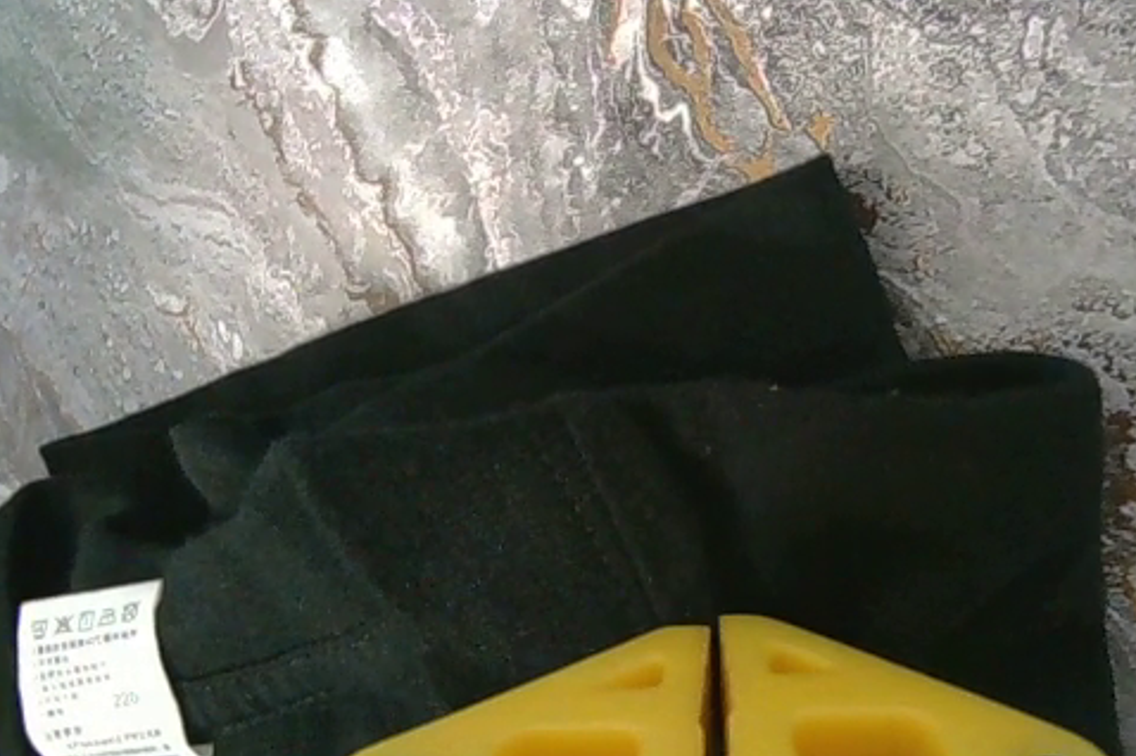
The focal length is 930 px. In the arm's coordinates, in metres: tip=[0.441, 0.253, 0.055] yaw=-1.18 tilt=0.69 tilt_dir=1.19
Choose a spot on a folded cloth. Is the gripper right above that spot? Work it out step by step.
Folded cloth: at (652, 431)
Spot straight below the gripper: (761, 634)
Gap right in the picture ≈ -0.013 m
Gap up in the picture ≈ 0.023 m
Picture right, in the arm's axes = (cos(yaw), sin(yaw)) = (cos(-1.18), sin(-1.18)) = (0.381, -0.925)
Picture up, in the arm's axes = (-sin(yaw), cos(yaw)) = (0.925, 0.381)
Move = gap right × picture right + gap up × picture up = -0.013 × (0.381, -0.925) + 0.023 × (0.925, 0.381) = (0.016, 0.021) m
Target = tip + move = (0.441, 0.253) + (0.016, 0.021) = (0.457, 0.274) m
Distance to move = √(0.016² + 0.021²) = 0.026 m
Lined up (within 0.02 m)? 0.026 ≥ 0.02, so no
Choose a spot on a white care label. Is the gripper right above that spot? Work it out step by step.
White care label: at (103, 676)
Spot straight below the gripper: (761, 634)
Gap right in the picture ≈ -0.094 m
Gap up in the picture ≈ -0.014 m
Picture right, in the arm's axes = (cos(yaw), sin(yaw)) = (cos(-1.18), sin(-1.18)) = (0.381, -0.925)
Picture up, in the arm's axes = (-sin(yaw), cos(yaw)) = (0.925, 0.381)
Move = gap right × picture right + gap up × picture up = -0.094 × (0.381, -0.925) + (-0.014) × (0.925, 0.381) = (-0.049, 0.082) m
Target = tip + move = (0.441, 0.253) + (-0.049, 0.082) = (0.392, 0.335) m
Distance to move = √((-0.049)² + 0.082²) = 0.096 m
Lined up (within 0.02 m)? 0.096 ≥ 0.02, so no
